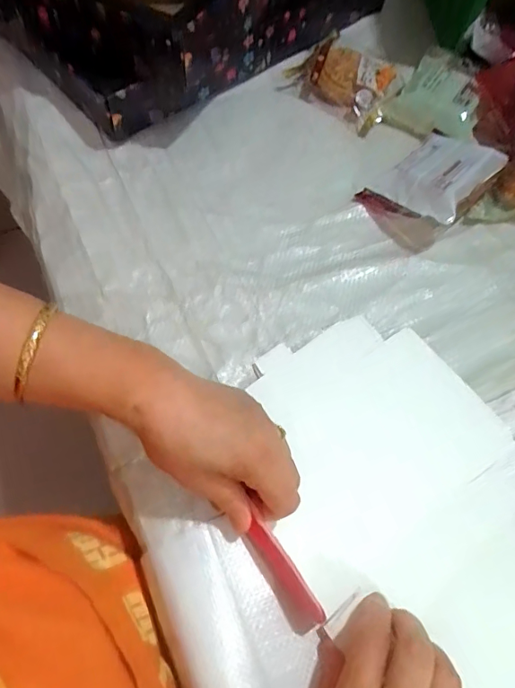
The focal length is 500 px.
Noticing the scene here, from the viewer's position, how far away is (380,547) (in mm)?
407

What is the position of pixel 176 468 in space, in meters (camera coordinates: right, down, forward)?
(-0.051, 0.078, 0.315)

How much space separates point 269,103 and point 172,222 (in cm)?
20.6

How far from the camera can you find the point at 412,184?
492 mm

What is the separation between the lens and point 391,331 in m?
0.45

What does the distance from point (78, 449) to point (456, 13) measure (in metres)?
0.66

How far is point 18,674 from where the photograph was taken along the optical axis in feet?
0.84

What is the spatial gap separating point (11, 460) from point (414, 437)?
1.486 ft

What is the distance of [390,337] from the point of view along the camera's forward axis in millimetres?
441

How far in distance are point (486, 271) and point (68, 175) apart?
17.17 inches

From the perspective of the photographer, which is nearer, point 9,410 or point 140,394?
point 140,394

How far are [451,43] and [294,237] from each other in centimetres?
31.5

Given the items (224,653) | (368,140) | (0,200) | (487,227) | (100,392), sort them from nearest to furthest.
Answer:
(100,392)
(224,653)
(487,227)
(368,140)
(0,200)

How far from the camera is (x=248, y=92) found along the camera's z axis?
1.939 feet

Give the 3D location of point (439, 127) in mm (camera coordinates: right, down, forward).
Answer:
(195, -232, 536)

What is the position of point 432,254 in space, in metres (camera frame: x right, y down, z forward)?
(0.170, -0.086, 0.485)

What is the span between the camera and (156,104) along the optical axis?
0.53 metres

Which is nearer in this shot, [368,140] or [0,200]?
[368,140]

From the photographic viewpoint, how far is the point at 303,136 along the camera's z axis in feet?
1.85

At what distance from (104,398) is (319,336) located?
8.01 inches

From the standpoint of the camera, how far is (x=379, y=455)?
425mm

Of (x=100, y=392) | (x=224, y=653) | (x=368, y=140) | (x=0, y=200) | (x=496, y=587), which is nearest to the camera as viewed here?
(x=100, y=392)
